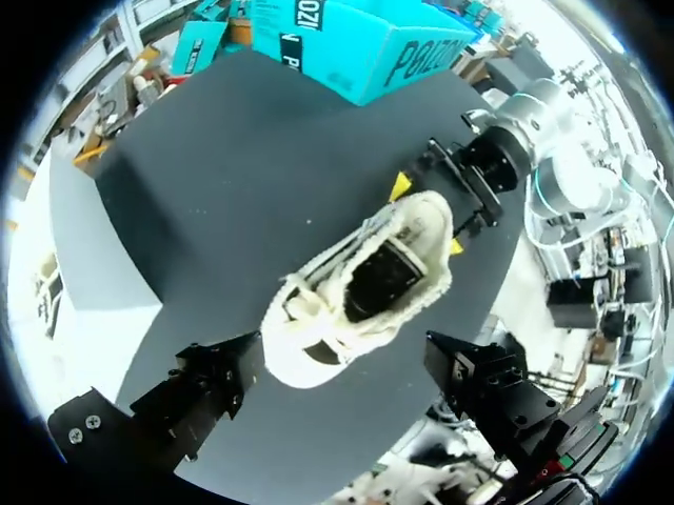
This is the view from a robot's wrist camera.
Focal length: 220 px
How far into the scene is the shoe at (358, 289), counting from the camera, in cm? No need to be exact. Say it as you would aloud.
nineteen centimetres
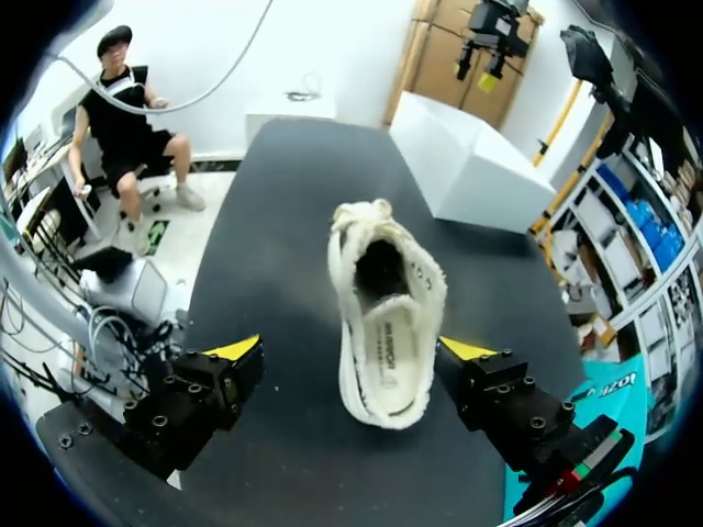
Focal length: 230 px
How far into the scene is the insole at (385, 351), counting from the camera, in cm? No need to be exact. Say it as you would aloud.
twenty-one centimetres
